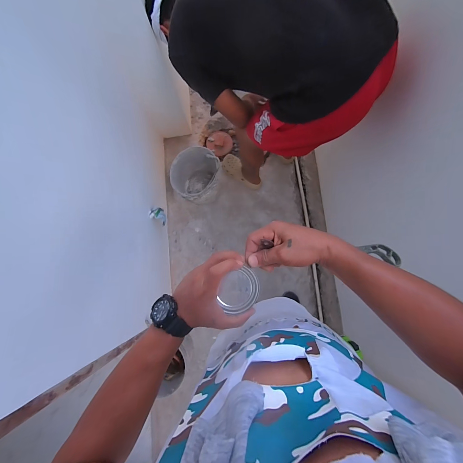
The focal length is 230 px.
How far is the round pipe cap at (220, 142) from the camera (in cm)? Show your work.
Edges: (205, 144), (233, 144)
Physical size ≈ 18.8 cm
Size in pixels = 233 - 205 = 28 px
Depth = focal length · physical size / size in pixels = 230 · 18.8 / 28 = 154.4 cm
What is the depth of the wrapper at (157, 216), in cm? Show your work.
Edges: (162, 208), (162, 225)
Physical size ≈ 8.7 cm
Size in pixels = 225 - 208 = 17 px
Depth = focal length · physical size / size in pixels = 230 · 8.7 / 17 = 117.7 cm
